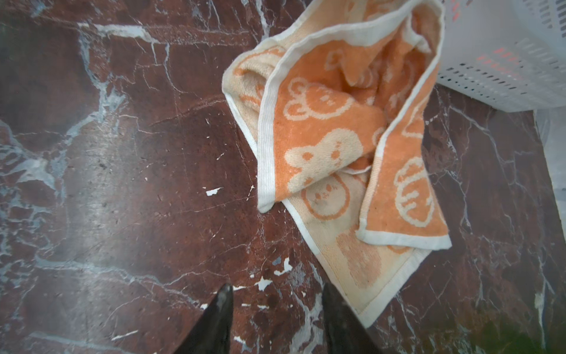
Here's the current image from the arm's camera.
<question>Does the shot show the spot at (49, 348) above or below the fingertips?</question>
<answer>In the shot, the spot at (49, 348) is below the fingertips.</answer>
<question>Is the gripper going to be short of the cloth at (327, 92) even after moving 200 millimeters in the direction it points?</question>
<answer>No</answer>
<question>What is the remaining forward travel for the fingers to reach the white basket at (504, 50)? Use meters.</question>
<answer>The approach-axis offset between the TCP and the white basket at (504, 50) is 0.150 meters.</answer>
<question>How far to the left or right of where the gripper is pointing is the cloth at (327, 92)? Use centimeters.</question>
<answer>The lateral shift required before the jaws line up with the cloth at (327, 92) is 4.5 centimeters right.</answer>
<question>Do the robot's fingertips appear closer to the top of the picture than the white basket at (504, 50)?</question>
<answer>No.</answer>
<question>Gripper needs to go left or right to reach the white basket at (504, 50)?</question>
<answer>To grasp the white basket at (504, 50), the jaws have to slide right.</answer>
